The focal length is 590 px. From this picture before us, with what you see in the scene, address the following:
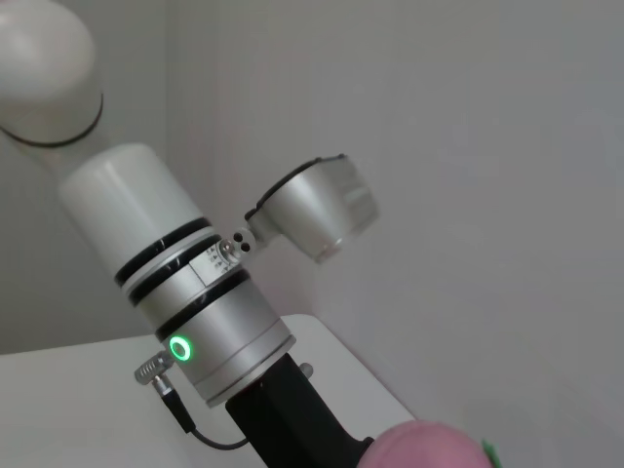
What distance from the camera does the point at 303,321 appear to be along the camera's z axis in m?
0.888

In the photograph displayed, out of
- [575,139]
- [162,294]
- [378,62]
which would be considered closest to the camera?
[162,294]

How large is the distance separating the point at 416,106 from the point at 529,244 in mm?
197

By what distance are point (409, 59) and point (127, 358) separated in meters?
0.501

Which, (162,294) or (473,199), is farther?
(473,199)

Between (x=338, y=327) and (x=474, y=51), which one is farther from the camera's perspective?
(x=338, y=327)

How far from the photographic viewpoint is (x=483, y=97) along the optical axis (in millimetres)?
567

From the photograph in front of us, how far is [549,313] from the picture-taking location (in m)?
0.540

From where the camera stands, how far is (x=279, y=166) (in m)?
0.897

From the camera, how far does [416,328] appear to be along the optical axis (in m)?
0.690

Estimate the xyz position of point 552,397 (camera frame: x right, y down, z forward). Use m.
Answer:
(0.214, 0.149, 0.547)

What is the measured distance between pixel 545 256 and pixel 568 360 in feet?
0.307

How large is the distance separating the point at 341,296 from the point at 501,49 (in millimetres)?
396

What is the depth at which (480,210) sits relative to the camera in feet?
1.924

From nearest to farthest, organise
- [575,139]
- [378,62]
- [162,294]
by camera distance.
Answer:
[162,294], [575,139], [378,62]

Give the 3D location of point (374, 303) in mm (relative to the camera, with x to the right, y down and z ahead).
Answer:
(72, 87, 751)

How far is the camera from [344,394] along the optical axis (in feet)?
2.381

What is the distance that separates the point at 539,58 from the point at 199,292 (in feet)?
1.175

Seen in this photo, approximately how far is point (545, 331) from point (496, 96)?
0.727ft

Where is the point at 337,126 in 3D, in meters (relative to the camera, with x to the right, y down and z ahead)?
(0.025, -0.141, 0.761)

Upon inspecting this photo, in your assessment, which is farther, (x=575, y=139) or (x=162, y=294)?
(x=575, y=139)

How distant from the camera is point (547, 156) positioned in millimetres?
519

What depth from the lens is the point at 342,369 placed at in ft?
2.558
